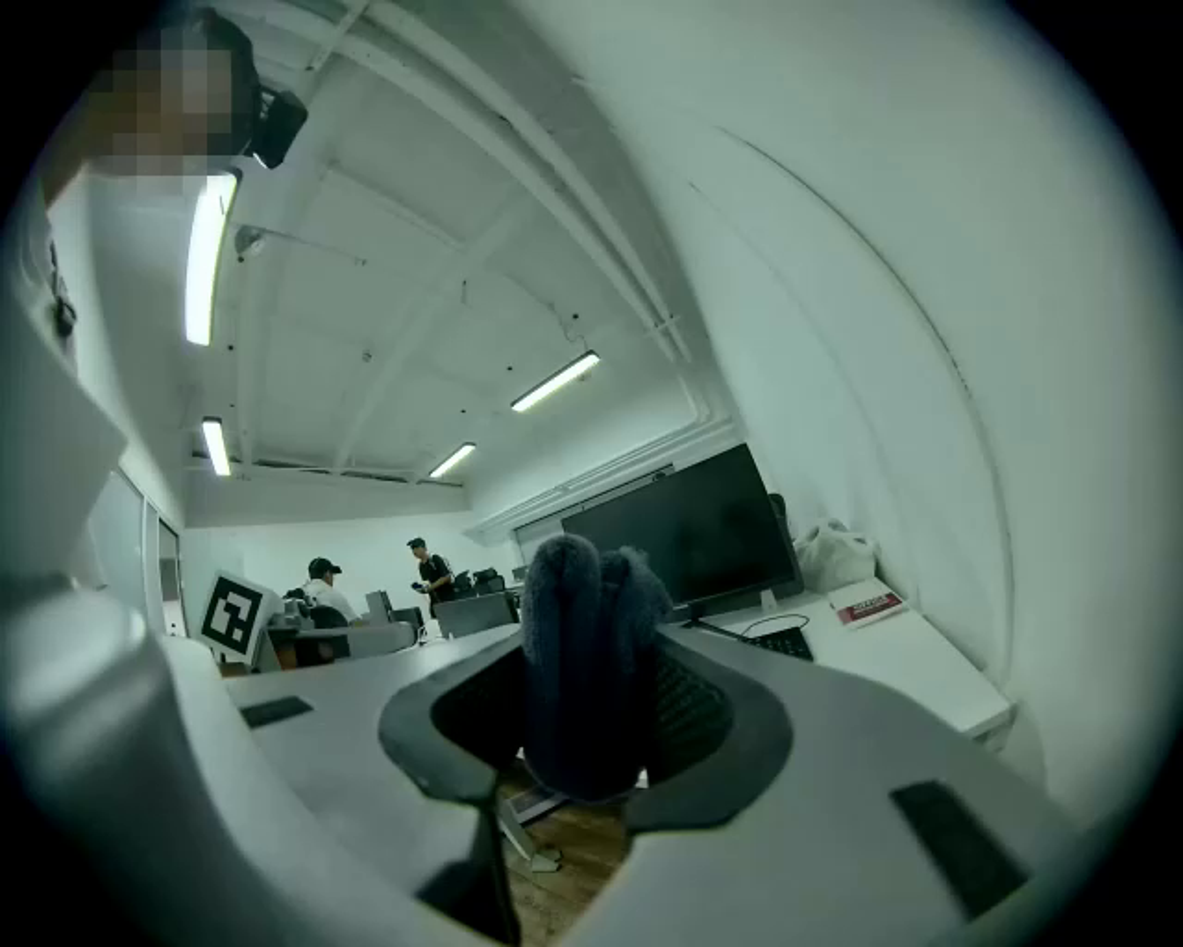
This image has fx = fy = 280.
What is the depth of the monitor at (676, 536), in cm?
75.3
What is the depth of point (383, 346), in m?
2.304
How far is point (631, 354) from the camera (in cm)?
371.8
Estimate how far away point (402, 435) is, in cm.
387.9
